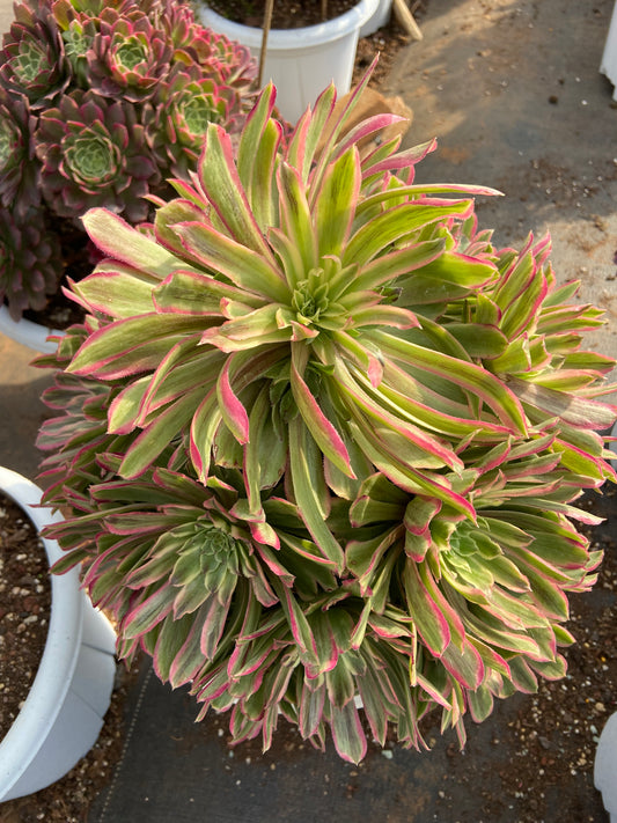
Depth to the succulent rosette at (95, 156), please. Estimated at 0.815 metres.
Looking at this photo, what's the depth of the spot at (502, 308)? The depth is 0.630 metres.
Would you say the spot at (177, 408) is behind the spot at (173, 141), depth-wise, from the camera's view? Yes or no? no
